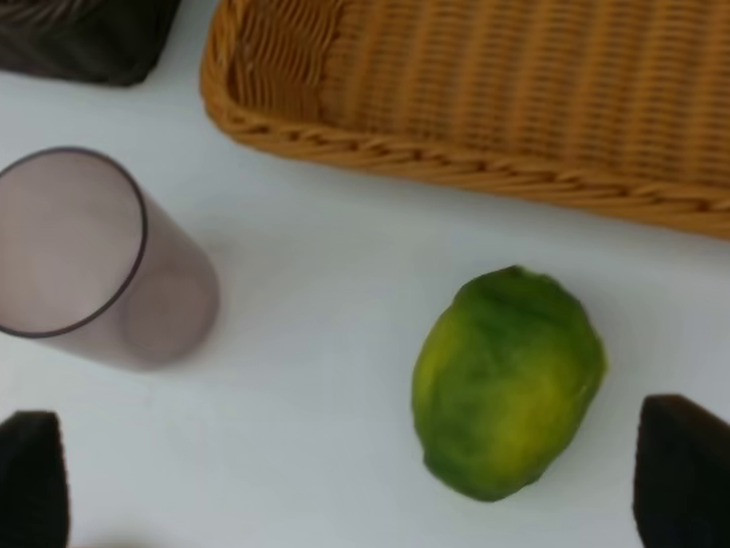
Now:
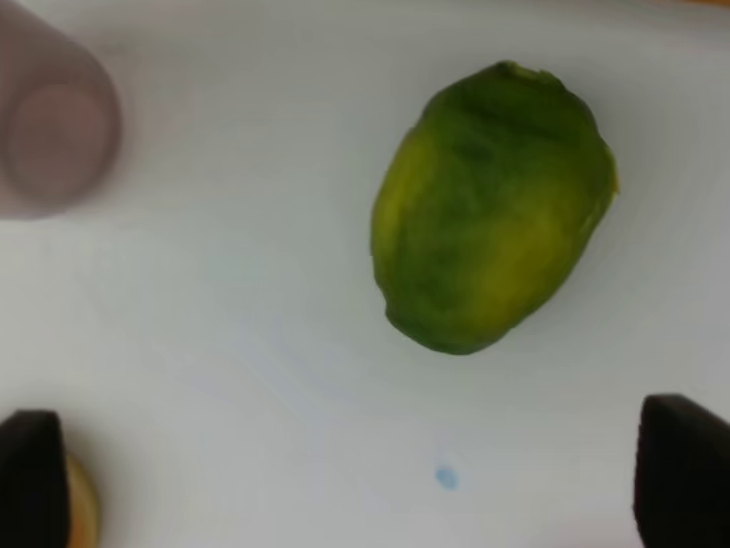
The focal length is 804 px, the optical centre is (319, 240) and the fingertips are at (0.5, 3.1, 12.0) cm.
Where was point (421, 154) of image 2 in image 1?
[451, 328]
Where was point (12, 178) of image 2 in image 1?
[127, 339]
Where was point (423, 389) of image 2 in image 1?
[454, 533]
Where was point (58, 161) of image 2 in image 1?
[171, 324]
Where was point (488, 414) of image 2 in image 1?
out of view
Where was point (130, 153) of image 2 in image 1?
[222, 326]
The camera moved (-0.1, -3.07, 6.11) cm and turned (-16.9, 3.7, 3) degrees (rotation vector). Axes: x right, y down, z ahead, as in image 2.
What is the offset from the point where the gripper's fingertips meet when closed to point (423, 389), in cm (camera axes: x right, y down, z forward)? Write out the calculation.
Same point in image 1: (454, 533)
Lens distortion: small
Corrected for the turn = (454, 533) rotated by (16.9, -3.7, -3) degrees = (403, 277)
Disparity in y = 277 - 389 = -112 px
Pixels from centre = 277 - 240 = 37 px
Depth = (focal length · move down - pixels from centre · move ahead) / disparity = (804 · (-3.07) - 37 · 6.11) / (-112) = (-2468.28 - 226.07) / (-112) = -2694.35 / (-112) = 24.1 cm
Right of the camera = (x - centre x) · depth / focal length = (423 - 319) · 24.1 / 804 = 3.1 cm
Down from the camera = (y - centre y) · depth / focal length = (389 - 240) · 24.1 / 804 = 4.5 cm
Offset = (right, down, depth) - fingertips = (3.1, 4.5, 24.1) - (0.5, 3.1, 12.0) = (2.6, 1.4, 12.1) cm
Between the fingers? no
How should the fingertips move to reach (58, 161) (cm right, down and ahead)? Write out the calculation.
Same point in image 1: (171, 324)
Lens distortion: small
Corrected for the turn = (171, 324) rotated by (16.9, -3.7, -3) degrees = (113, 94)
Disparity in y = 94 - 161 = -67 px
Pixels from centre = 94 - 240 = -146 px
Depth = (focal length · move down - pixels from centre · move ahead) / disparity = (804 · (-3.07) - (-146) · 6.11) / (-67) = (-2468.28 - (-892.06)) / (-67) = -1576.22 / (-67) = 23.5 cm
Right of the camera = (x - centre x) · depth / focal length = (58 - 319) · 23.5 / 804 = -7.6 cm
Down from the camera = (y - centre y) · depth / focal length = (161 - 240) · 23.5 / 804 = -2.3 cm
Offset = (right, down, depth) - fingertips = (-7.6, -2.3, 23.5) - (0.5, 3.1, 12.0) = (-8.1, -5.4, 11.5) cm
Between the fingers? no
